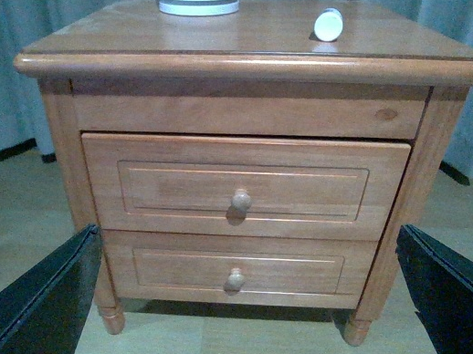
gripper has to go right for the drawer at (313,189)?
Yes
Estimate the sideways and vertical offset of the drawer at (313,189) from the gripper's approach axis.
Right by 10.7 cm / down by 18.5 cm
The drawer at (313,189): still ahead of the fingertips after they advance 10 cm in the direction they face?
Yes
